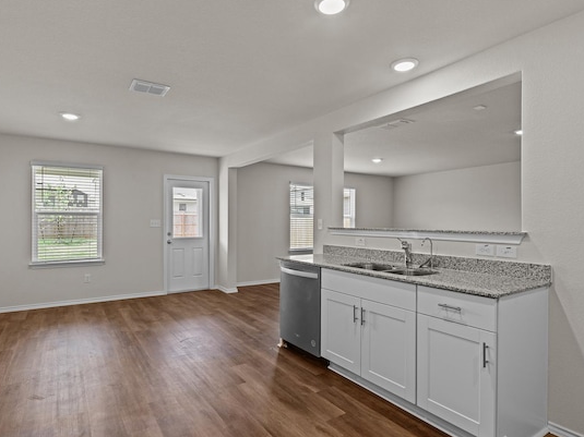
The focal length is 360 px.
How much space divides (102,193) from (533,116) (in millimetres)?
5461

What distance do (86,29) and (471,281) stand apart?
284 cm

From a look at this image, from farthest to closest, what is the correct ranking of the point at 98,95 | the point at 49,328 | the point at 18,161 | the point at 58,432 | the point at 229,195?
the point at 229,195 > the point at 18,161 > the point at 49,328 > the point at 98,95 > the point at 58,432

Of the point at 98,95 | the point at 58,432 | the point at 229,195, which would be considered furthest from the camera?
the point at 229,195

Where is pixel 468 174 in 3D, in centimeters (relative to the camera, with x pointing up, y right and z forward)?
(93, 376, 784)

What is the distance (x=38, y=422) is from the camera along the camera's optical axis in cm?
225

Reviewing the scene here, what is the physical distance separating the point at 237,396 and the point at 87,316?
121 inches

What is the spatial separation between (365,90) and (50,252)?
15.8 ft

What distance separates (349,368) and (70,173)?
15.8ft

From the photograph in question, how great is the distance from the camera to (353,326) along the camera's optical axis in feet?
9.20

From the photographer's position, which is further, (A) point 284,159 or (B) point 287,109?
(A) point 284,159

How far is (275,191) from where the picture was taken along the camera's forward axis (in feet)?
24.0

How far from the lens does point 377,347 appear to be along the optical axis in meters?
2.60

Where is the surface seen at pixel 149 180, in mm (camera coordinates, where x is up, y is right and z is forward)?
(631, -2365, 5903)

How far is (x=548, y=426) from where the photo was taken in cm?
222

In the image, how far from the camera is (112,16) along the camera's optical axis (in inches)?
82.0

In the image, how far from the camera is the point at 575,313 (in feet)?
7.01

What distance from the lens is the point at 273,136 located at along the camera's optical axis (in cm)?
495

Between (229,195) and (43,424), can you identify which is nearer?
(43,424)

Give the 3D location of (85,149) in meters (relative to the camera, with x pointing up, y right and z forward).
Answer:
(1.04, -3.11, 5.35)

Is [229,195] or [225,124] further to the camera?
[229,195]

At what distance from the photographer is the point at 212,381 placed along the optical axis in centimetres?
283

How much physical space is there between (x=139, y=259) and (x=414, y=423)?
4.85m
